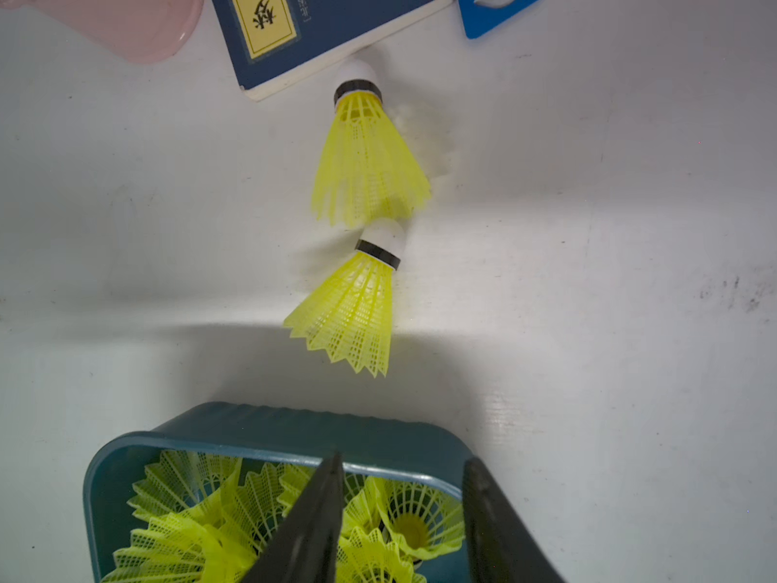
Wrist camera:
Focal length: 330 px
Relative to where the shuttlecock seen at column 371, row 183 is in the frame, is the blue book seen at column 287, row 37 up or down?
up

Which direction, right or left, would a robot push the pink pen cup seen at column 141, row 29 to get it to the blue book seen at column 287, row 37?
right

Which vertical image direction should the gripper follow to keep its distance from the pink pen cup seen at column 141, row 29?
down

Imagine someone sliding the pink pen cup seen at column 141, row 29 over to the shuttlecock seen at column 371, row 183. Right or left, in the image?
right

